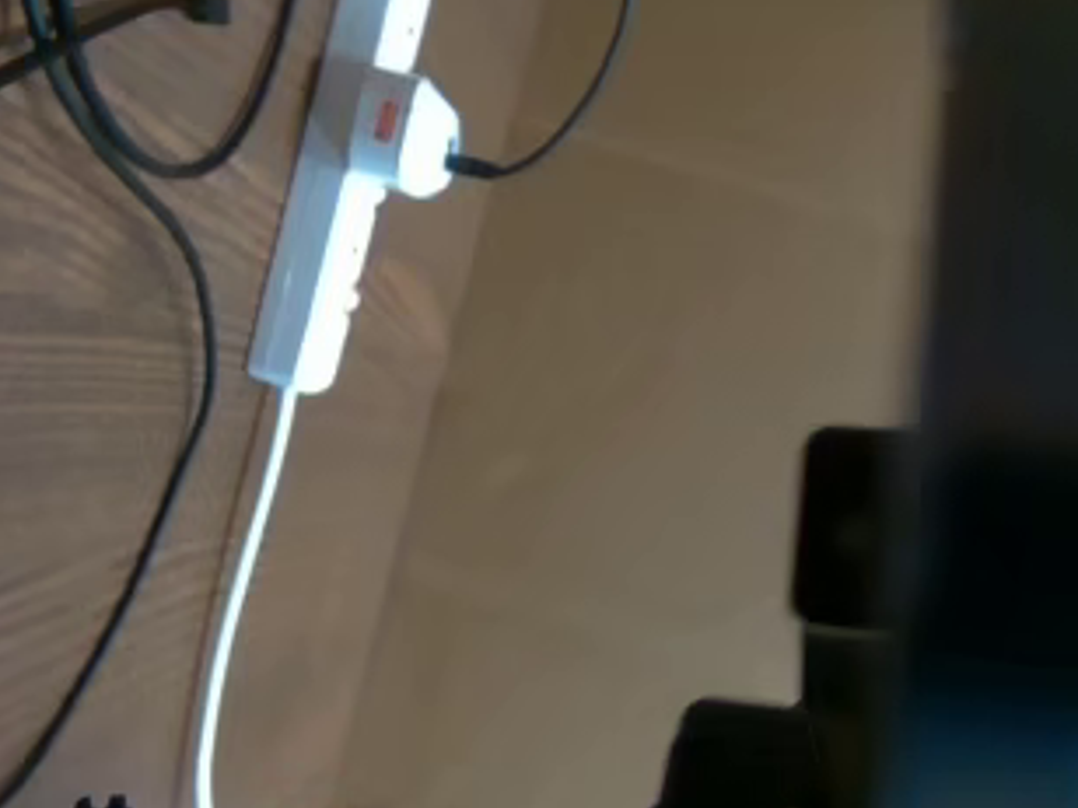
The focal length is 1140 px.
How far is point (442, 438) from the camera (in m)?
0.928
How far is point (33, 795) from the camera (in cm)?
42.7
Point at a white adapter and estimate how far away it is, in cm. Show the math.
Pixel: (383, 131)
Opposite edges: (299, 160), (432, 192)
Span in the image = sqrt((432 - 299)**2 + (192 - 160)**2) = 137 px
True span ~ 6.0 cm
Depth = focal length * true span / span in the image = 1140 * 6.0 / 137 = 49.9 cm
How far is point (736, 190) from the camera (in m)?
0.934
